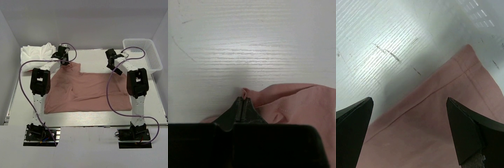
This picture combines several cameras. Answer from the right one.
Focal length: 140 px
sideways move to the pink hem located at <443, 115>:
right by 1.8 in
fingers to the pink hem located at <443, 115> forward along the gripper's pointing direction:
0.3 in
